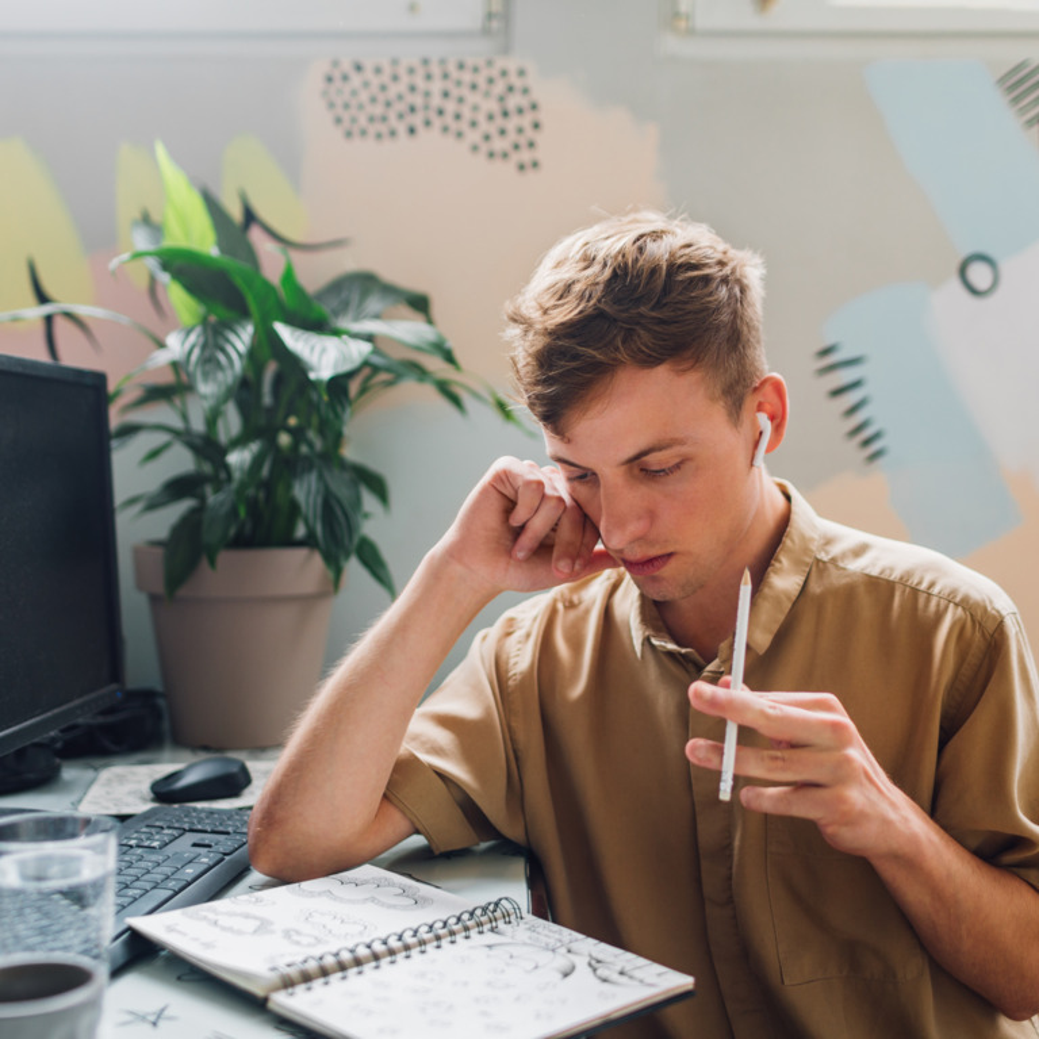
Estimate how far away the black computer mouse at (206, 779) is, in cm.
123.6
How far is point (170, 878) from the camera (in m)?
0.978
